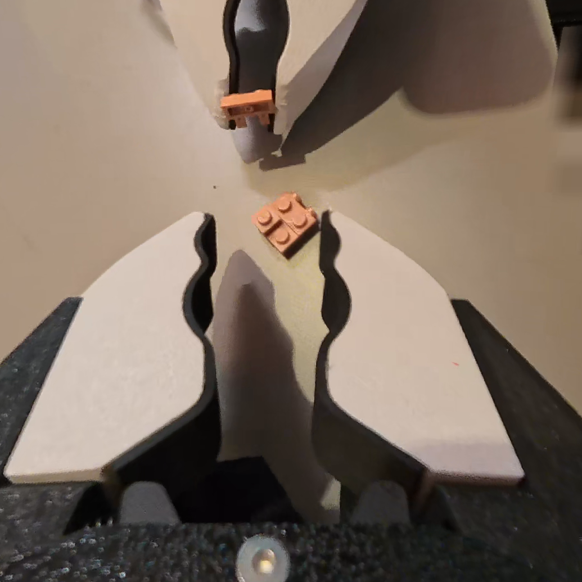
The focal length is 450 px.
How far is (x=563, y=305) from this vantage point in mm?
136

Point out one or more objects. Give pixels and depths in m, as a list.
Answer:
- square four-stud orange-brown plate (285, 224): 0.152 m

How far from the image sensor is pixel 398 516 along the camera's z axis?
5.9cm

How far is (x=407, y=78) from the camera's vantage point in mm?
160

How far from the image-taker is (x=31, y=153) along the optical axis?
0.19m

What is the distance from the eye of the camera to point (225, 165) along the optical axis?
169 mm

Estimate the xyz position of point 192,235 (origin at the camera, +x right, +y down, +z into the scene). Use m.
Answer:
(-0.025, -0.015, 0.110)

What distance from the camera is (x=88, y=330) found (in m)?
0.08

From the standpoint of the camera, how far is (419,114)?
15.7 centimetres

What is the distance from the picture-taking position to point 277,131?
150 mm
